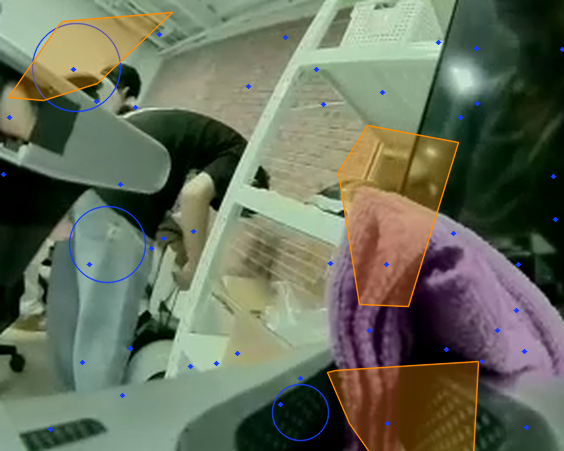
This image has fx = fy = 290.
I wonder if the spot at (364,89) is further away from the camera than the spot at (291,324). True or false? True.
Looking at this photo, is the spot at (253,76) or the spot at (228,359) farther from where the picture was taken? It's the spot at (253,76).
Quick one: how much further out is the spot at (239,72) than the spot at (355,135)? By about 1.07 m.
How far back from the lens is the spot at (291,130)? About 1.76 m.
